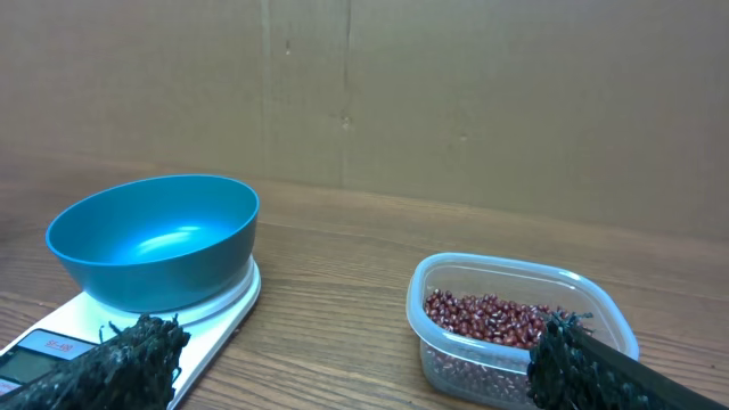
front-most of the point at (384, 229), the point at (246, 378) = the point at (246, 378)
larger camera distance the point at (559, 48) or the point at (455, 370) = the point at (559, 48)
closer to viewer the point at (78, 341) vs the point at (417, 79) = the point at (78, 341)
the point at (549, 27) depth estimate = 49.5cm
